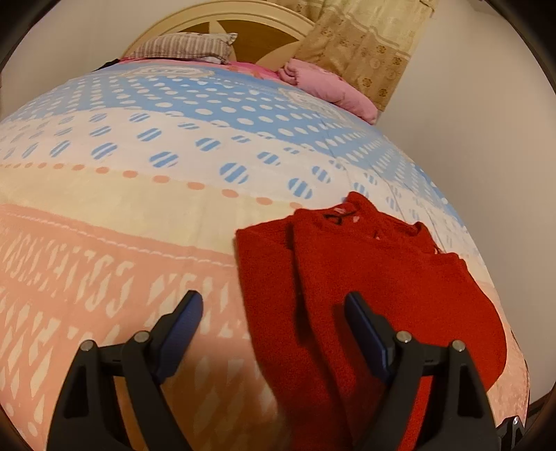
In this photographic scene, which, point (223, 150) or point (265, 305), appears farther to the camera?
point (223, 150)

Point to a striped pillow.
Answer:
(184, 48)

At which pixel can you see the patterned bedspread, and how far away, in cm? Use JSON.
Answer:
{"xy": [146, 215], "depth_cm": 13.4}

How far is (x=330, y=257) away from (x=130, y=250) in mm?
140

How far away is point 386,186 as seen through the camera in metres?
0.336

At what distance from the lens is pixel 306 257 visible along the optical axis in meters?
0.142

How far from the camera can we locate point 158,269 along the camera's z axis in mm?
115

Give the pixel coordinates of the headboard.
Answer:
(222,20)

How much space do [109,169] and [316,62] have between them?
1512 mm

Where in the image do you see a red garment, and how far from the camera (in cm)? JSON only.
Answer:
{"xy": [365, 277], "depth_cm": 14.9}

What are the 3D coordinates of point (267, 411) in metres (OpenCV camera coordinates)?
(-0.002, 0.091, 0.082)

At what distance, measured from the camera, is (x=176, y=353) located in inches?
2.84

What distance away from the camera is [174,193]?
6.17 inches

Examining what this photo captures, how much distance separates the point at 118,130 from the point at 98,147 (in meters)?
0.043

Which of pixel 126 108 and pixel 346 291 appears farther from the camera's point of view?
pixel 126 108

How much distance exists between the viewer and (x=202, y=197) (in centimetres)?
16.5

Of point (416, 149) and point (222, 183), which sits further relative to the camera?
point (416, 149)

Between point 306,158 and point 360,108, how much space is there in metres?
0.984

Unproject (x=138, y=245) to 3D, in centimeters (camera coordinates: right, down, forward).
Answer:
(-8.6, 0.6, 11.8)

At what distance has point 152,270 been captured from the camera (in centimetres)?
11.3

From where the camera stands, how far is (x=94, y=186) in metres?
0.128
